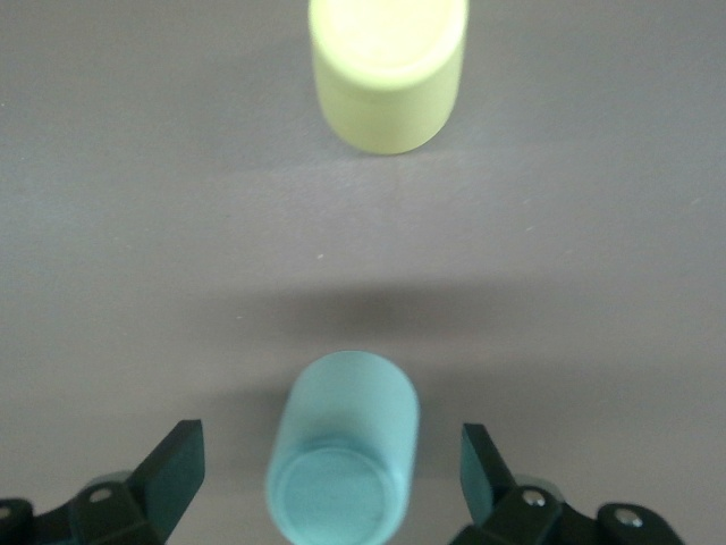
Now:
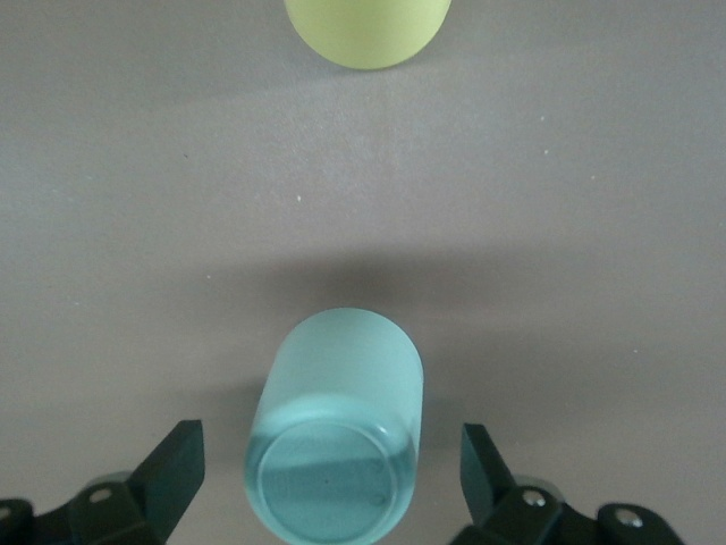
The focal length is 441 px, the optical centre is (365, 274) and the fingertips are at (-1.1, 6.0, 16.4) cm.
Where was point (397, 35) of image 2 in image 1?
[408, 134]
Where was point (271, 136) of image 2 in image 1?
[300, 204]
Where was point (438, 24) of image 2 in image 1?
[442, 123]
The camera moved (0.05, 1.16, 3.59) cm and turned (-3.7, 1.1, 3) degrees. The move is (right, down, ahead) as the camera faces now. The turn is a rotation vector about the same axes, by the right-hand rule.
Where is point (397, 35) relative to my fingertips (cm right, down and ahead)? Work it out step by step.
Same point in image 1: (408, 134)
Lens distortion: small
Without the rotation = (408, 134) rotated by (3.7, -1.1, -3) degrees = (392, 100)
Disparity in y = 100 - 35 = 65 px
Pixels from centre = 100 - 274 = -174 px
Depth = (focal length * move down - pixels from centre * move ahead) / disparity = (441 * 1.16 - (-174) * 3.59) / 65 = (511.56 - (-624.66)) / 65 = 1136.22 / 65 = 17.5 cm
Right of the camera = (x - centre x) * depth / focal length = (397 - 365) * 17.5 / 441 = 1.3 cm
Down from the camera = (y - centre y) * depth / focal length = (35 - 274) * 17.5 / 441 = -9.5 cm
From the fingertips = (right, down, depth) - fingertips = (1.3, -9.5, 17.5) - (-1.1, 6.0, 16.4) = (2.4, -15.5, 1.1) cm
Would the fingertips close on that exact spot? no
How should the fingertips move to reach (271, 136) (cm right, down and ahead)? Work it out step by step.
Same point in image 1: (300, 204)
Lens distortion: small
Without the rotation = (300, 204) rotated by (3.7, -1.1, -3) degrees = (286, 178)
Disparity in y = 178 - 136 = 42 px
Pixels from centre = 178 - 274 = -96 px
Depth = (focal length * move down - pixels from centre * move ahead) / disparity = (441 * 1.16 - (-96) * 3.59) / 42 = (511.56 - (-344.64)) / 42 = 856.2 / 42 = 20.4 cm
Right of the camera = (x - centre x) * depth / focal length = (271 - 365) * 20.4 / 441 = -4.3 cm
Down from the camera = (y - centre y) * depth / focal length = (136 - 274) * 20.4 / 441 = -6.4 cm
From the fingertips = (right, down, depth) - fingertips = (-4.3, -6.4, 20.4) - (-1.1, 6.0, 16.4) = (-3.2, -12.4, 4.0) cm
Would the fingertips close on that exact spot? no
